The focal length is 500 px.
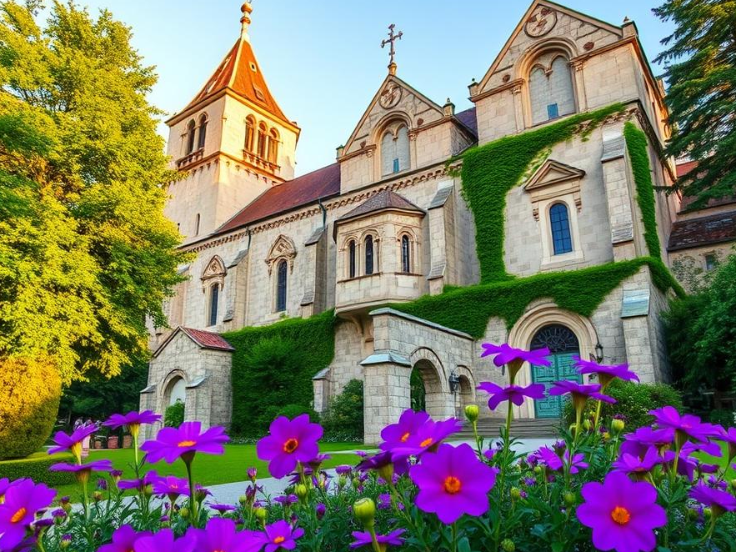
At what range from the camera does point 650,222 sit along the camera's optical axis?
61.0 ft

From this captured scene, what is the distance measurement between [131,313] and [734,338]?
58.6 ft

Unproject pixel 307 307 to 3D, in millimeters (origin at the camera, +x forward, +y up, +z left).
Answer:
(25366, -1550, 3014)

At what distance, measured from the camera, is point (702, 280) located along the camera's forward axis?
21441mm

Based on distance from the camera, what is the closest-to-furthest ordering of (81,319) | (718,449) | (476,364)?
(718,449) < (81,319) < (476,364)

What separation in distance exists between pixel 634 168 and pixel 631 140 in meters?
1.07

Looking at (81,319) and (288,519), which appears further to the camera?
(81,319)

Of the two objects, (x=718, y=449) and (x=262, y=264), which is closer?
(x=718, y=449)

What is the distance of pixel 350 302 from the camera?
22131 mm

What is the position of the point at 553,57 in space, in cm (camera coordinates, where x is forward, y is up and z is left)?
(2205, 963, -816)

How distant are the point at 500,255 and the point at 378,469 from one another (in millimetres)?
19830

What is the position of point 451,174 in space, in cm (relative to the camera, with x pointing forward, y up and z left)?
(2310, 467, -383)

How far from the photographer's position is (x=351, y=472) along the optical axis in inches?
119

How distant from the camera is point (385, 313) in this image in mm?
15543

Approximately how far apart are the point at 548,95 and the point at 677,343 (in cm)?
1140

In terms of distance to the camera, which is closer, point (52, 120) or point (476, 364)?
point (52, 120)

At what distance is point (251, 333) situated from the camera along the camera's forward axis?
86.9ft

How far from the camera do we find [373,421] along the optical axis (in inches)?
595

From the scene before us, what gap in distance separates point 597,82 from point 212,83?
33484mm

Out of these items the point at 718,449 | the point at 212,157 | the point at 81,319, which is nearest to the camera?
the point at 718,449

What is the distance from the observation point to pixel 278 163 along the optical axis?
136ft

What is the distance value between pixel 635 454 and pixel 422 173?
22368 mm

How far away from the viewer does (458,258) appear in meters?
21.9
